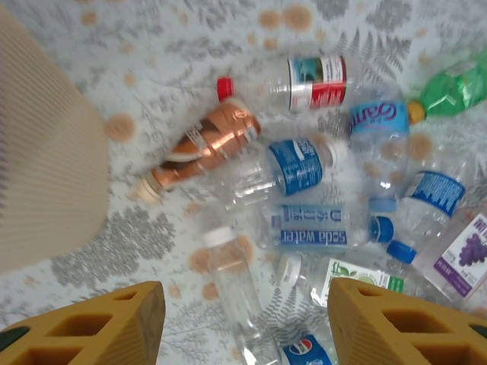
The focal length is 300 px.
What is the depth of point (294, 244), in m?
0.328
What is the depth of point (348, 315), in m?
0.077
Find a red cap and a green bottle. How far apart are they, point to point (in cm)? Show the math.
Red cap: at (225, 83), depth ≈ 37.1 cm
Green bottle: at (455, 89), depth ≈ 37.3 cm
Gap across the image ≈ 28.9 cm
Depth gap = 37.3 − 37.1 = 0.2 cm
Straight-line distance = √(gap across the image² + depth gap²) = √(28.9² + 0.2²) = 28.9 cm
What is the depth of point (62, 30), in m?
0.405
